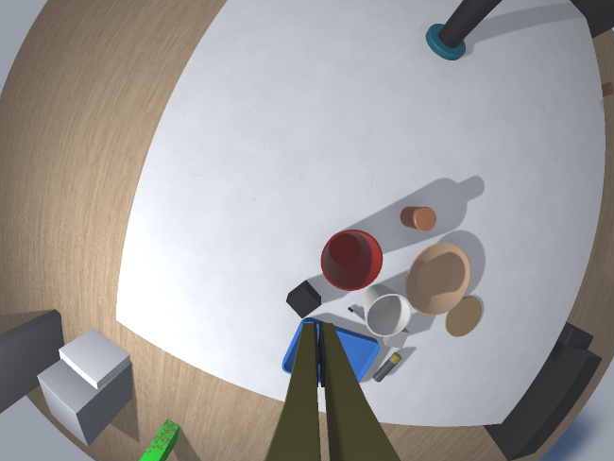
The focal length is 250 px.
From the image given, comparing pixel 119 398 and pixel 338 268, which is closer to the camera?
pixel 338 268

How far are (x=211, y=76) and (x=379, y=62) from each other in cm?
32.2

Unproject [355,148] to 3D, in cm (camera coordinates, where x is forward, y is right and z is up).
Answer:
(40.6, 8.3, 13.8)

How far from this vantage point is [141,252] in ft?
1.441

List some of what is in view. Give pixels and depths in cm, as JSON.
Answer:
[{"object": "block", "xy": [303, 299], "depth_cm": 39.5}, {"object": "battery", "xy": [386, 367], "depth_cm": 43.1}, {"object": "plug", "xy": [357, 315], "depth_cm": 42.8}, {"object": "plate", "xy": [438, 279], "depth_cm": 42.2}, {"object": "cylinder", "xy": [418, 217], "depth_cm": 34.7}, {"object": "cup", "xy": [385, 311], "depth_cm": 41.8}]

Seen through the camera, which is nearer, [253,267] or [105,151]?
[253,267]

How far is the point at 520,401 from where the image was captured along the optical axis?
784 mm

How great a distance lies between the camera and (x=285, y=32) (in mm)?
382

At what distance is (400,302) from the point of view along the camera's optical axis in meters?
0.386

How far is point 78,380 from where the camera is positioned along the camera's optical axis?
33.52 inches

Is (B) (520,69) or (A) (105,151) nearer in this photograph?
(B) (520,69)

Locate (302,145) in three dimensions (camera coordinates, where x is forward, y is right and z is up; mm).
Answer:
(408, -7, 143)

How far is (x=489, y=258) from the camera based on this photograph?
0.419 m

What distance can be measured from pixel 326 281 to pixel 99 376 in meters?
1.555

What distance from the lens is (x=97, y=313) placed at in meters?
1.233

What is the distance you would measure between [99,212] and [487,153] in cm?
178.2

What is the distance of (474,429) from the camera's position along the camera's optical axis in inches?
49.88

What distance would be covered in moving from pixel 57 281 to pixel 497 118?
256.8cm
